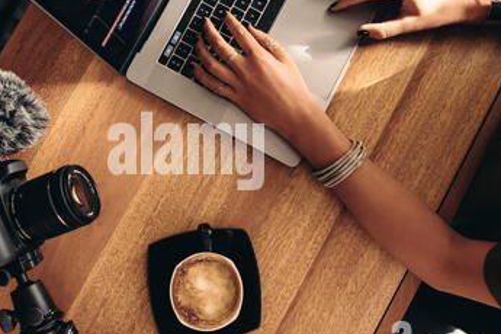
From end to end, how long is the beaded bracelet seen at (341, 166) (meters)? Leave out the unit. 0.058
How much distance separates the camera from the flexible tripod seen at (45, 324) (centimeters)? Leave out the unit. 48.6
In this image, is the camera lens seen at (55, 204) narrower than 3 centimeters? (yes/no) no
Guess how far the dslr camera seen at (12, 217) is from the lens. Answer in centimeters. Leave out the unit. 46.8
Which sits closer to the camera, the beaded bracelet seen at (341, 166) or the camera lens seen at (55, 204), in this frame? camera lens
